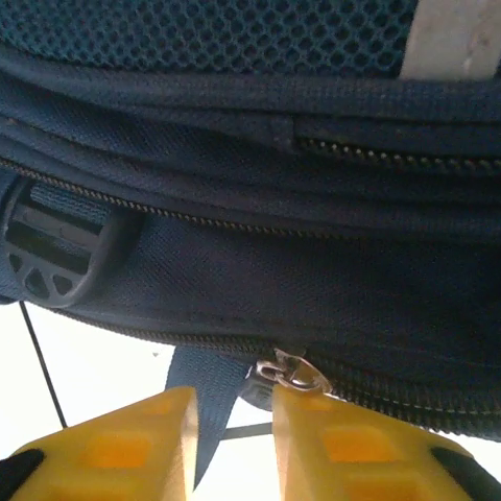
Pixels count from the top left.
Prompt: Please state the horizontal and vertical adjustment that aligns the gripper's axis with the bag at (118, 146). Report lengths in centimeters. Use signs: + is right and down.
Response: [-2.2, -5.6]

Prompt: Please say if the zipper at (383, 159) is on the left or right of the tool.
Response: right

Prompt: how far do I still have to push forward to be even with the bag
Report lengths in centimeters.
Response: 1.1

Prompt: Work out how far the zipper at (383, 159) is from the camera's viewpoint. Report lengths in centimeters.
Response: 6.4

